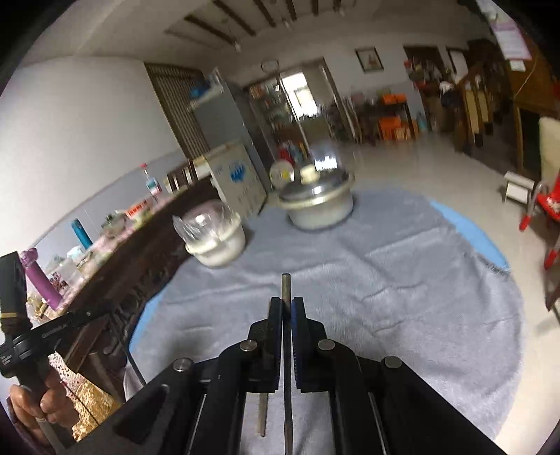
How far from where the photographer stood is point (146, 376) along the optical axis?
32.2 cm

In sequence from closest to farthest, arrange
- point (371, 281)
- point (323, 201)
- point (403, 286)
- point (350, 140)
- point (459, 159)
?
1. point (403, 286)
2. point (371, 281)
3. point (323, 201)
4. point (459, 159)
5. point (350, 140)

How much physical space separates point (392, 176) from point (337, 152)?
6.434 ft

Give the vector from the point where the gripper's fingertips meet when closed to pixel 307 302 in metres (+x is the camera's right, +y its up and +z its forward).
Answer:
(0.040, -0.060, 0.233)

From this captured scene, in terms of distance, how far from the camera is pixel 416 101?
3067mm

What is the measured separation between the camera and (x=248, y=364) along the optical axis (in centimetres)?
7.2

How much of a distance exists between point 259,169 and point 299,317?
2938 mm

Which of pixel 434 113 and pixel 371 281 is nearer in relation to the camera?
pixel 371 281

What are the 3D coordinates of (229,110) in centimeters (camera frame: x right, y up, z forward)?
(-72.6, 182.2, 239.0)

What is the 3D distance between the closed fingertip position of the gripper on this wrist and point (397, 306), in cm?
23.4

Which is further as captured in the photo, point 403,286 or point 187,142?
point 187,142

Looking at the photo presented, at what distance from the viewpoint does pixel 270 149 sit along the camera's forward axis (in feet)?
11.105

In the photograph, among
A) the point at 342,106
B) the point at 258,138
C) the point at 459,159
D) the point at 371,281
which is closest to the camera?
the point at 371,281

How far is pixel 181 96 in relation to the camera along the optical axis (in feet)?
7.407

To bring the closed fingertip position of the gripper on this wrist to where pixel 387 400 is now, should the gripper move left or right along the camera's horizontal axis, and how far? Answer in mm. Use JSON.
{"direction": "right", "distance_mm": 32}

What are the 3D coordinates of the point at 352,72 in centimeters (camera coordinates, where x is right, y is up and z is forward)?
(136.7, 348.1, 308.3)

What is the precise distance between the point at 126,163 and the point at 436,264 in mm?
2163

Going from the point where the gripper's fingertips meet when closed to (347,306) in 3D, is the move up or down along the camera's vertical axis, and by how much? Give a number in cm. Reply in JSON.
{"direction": "down", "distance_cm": 5.8}

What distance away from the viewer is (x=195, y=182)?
87.5 cm

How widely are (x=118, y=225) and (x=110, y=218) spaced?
0.063 m

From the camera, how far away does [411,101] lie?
309.9cm

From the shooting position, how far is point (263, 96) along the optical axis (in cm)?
371.3

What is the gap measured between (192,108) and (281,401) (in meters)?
3.334

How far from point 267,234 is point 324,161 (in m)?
3.253

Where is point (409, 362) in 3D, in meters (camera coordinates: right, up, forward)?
(0.157, -0.144, 0.207)

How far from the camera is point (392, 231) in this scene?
42.2 cm
